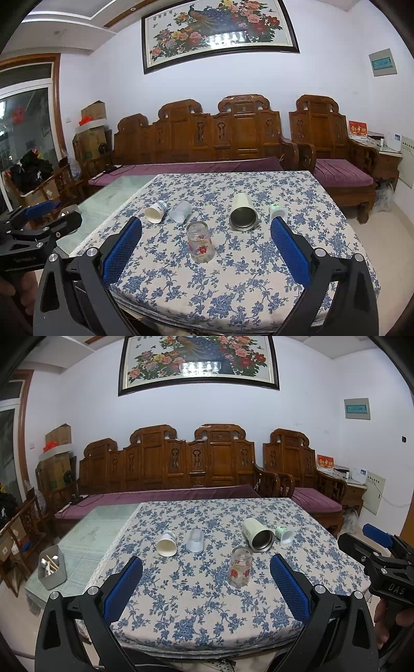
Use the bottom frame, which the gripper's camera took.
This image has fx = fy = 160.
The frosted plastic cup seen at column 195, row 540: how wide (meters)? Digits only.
0.06
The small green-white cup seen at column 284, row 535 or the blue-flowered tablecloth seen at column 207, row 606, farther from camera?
small green-white cup
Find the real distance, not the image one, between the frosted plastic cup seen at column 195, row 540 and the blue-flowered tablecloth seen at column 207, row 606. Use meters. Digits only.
0.24
